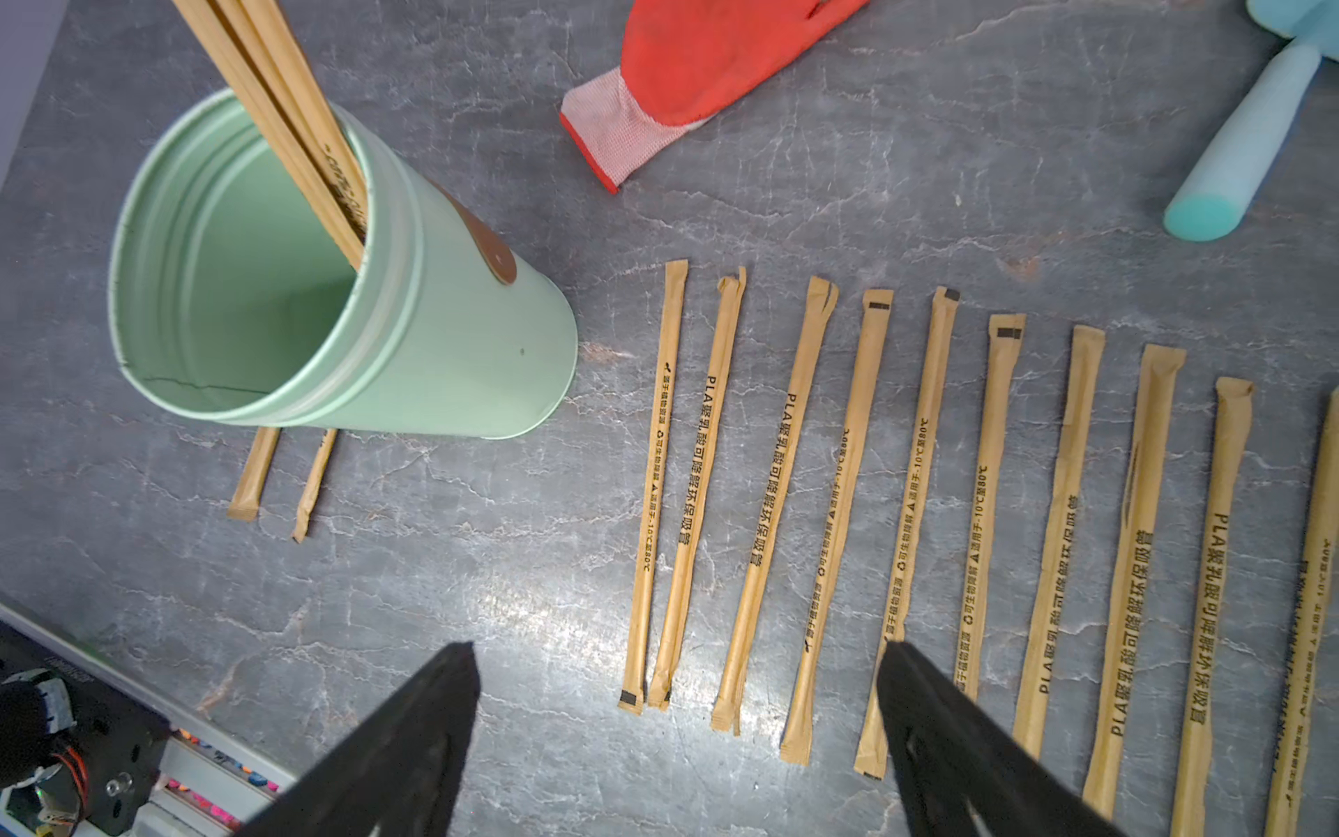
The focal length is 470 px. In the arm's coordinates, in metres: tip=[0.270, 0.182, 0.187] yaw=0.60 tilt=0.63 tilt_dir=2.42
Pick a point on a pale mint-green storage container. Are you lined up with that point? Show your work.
Pale mint-green storage container: pixel (253, 333)
Spot straight below the gripper: (730, 553)
Offset right in the picture: about -0.176 m
Offset up in the picture: about 0.089 m
Picture right, in the arm's axes = (cos(yaw), sin(yaw)) = (cos(0.60), sin(0.60)) = (0.825, 0.565)
Picture up, in the arm's axes = (-sin(yaw), cos(yaw)) = (-0.565, 0.825)
Move = offset right * picture right + offset up * picture up = -0.176 * (0.825, 0.565) + 0.089 * (-0.565, 0.825) = (-0.195, -0.026) m
Goal = tip + move = (0.270, 0.182) + (-0.195, -0.026) = (0.075, 0.156) m
Distance to move = sqrt((-0.195)^2 + (-0.026)^2) = 0.197 m
Lined up (within 0.02 m)? 0.197 >= 0.02, so no
